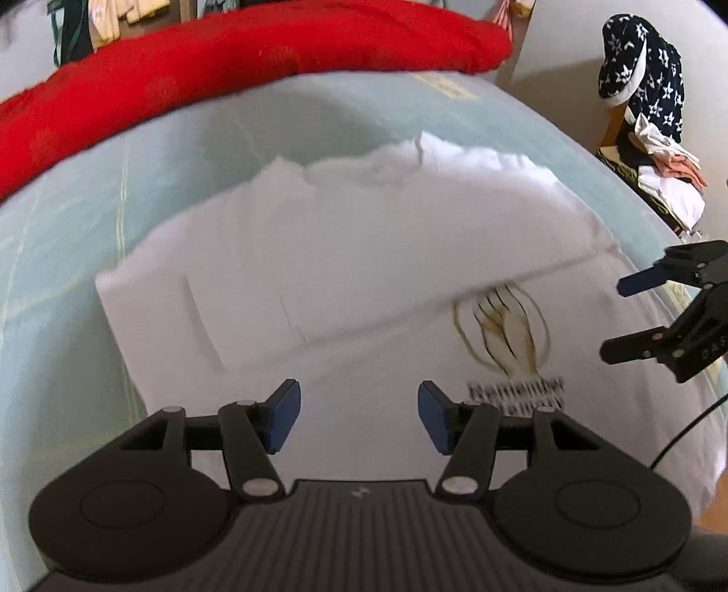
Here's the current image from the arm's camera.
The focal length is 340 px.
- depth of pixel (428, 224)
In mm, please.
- 273mm
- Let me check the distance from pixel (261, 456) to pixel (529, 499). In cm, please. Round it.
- 6cm
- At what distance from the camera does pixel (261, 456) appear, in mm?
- 75mm
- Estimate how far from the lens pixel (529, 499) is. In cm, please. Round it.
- 6cm
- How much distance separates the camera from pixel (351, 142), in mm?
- 355mm
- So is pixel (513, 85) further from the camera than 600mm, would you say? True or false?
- true
